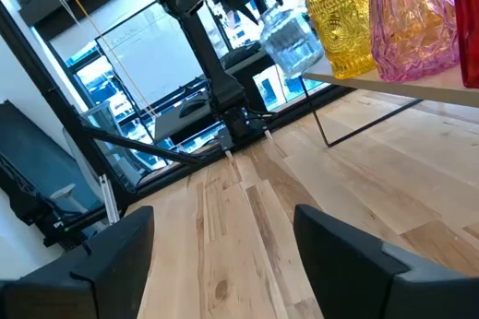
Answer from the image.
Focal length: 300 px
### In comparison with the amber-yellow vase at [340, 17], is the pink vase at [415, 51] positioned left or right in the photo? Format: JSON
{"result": "right"}

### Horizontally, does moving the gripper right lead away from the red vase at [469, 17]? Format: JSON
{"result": false}

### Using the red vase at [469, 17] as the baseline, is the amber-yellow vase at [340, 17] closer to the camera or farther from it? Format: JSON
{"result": "farther"}

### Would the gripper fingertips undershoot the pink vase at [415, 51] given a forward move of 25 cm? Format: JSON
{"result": false}

